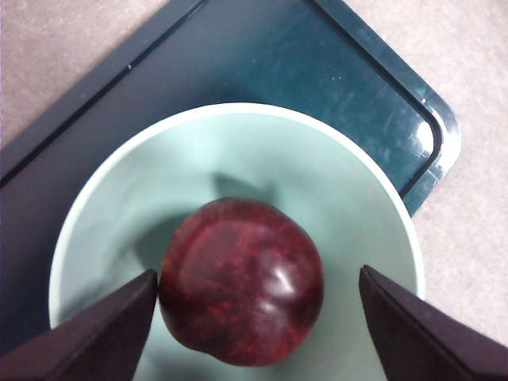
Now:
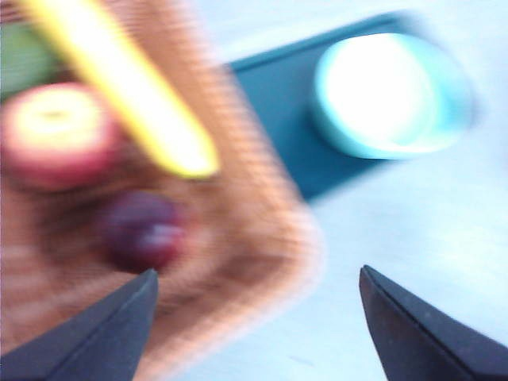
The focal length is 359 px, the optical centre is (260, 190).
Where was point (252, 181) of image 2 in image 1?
out of view
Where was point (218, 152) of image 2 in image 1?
out of view
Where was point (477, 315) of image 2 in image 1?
out of view
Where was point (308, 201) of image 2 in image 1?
out of view
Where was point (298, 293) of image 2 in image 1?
out of view
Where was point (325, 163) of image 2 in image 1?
out of view
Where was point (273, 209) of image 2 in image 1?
out of view
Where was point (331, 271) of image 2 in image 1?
out of view
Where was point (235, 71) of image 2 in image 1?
out of view
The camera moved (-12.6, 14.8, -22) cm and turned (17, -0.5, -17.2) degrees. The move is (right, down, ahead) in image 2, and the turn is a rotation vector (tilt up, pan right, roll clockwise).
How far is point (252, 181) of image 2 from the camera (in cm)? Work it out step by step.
Match in image 1: out of view, so can't triangulate
Estimated depth ≈ 26.7 cm
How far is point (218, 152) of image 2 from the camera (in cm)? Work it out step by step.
Match in image 1: out of view, so can't triangulate
Estimated depth ≈ 28.4 cm
